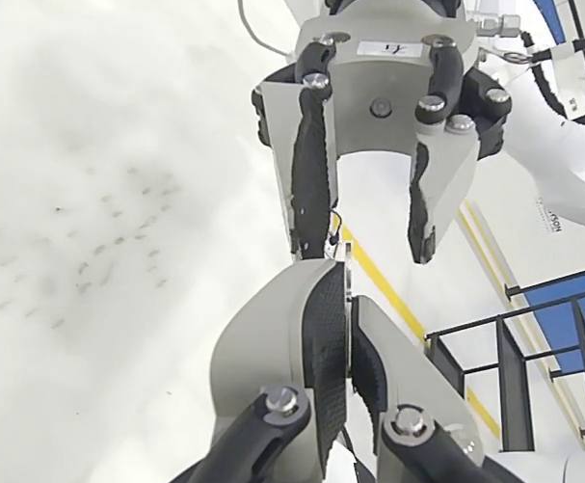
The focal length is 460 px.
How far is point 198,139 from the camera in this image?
37.2cm

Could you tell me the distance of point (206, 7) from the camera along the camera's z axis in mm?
446

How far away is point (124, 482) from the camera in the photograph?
233 millimetres

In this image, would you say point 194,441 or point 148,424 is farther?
point 194,441

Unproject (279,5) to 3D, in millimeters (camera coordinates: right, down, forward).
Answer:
(-13, -275, 582)

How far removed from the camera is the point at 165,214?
1.040 feet

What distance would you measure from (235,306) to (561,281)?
4.177 metres

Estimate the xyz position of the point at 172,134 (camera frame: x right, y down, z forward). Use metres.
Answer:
(-0.083, -0.074, 0.349)

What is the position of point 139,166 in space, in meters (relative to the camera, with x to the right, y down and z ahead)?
(-0.096, -0.046, 0.314)

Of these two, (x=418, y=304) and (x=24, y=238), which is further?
(x=418, y=304)

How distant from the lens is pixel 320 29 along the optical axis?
202mm

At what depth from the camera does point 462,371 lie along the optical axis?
8.374 ft

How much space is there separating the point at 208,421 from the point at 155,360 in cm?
5.6

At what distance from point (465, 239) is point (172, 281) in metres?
3.798

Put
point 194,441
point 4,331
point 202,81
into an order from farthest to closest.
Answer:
point 202,81 > point 194,441 > point 4,331

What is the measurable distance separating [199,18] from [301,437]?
0.419 m

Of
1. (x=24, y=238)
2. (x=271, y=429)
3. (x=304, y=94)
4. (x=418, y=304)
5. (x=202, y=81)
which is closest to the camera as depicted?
(x=271, y=429)

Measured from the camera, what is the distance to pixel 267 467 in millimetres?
82

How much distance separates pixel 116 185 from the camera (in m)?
0.293

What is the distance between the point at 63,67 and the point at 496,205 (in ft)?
12.786

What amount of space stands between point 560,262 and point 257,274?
4.195 m

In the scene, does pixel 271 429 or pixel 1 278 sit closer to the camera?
pixel 271 429

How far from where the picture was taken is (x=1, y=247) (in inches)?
8.95
